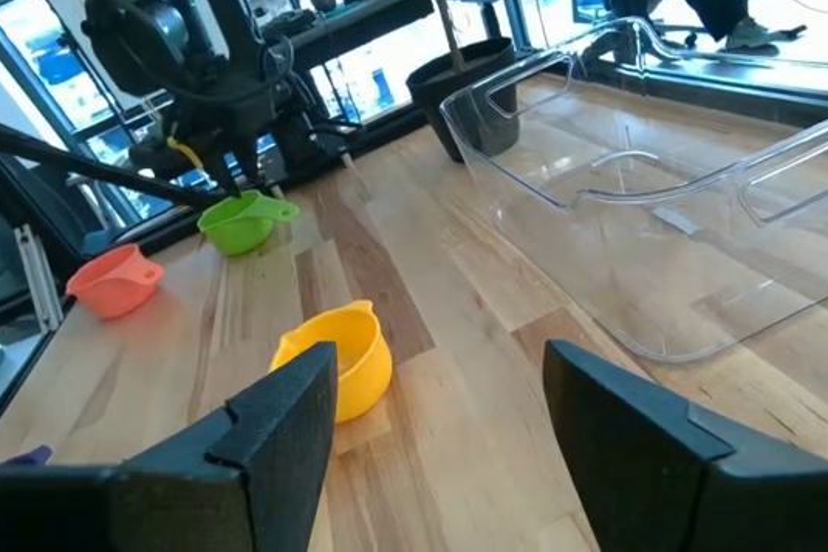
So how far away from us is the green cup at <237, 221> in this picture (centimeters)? That's 54.9 cm.
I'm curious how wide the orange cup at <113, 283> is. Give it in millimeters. Close to 81 mm.
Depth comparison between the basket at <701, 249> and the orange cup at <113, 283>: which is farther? It would be the orange cup.
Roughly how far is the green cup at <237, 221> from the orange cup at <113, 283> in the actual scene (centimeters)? That's roughly 15.4 cm.
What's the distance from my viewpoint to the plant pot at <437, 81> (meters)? 0.497 m or so.
